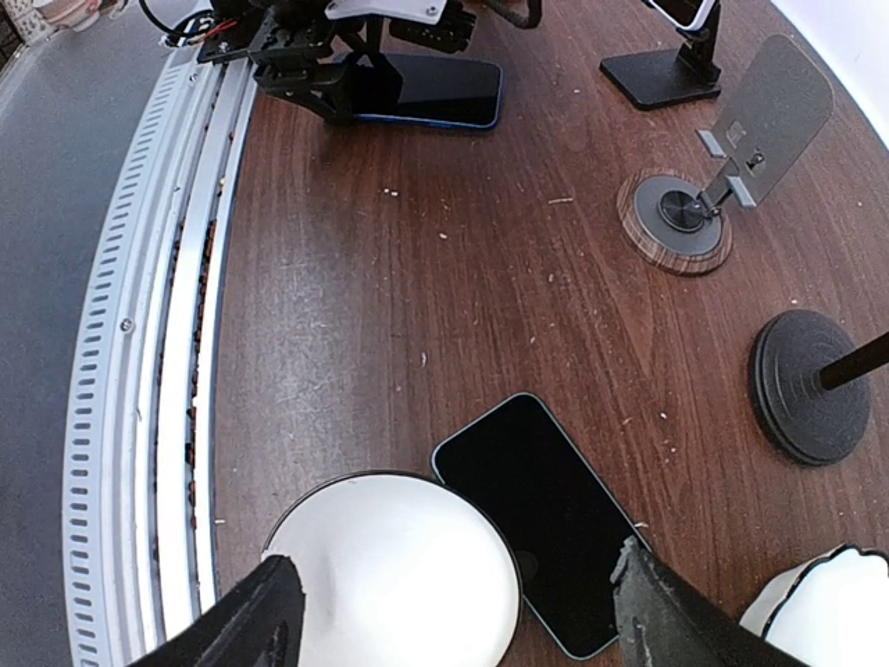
[request] Getting the dark phone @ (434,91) to the stand @ (810,388) means moving it which way on screen, right or left?
[reply] Right
[request] Can you tell me whether the gripper should move up or down in the image to get away from the dark phone?
[reply] Down
[request] Considering only the image's vertical axis, to reach the dark phone, which way does the stand @ (810,388) need to move?
[reply] Up
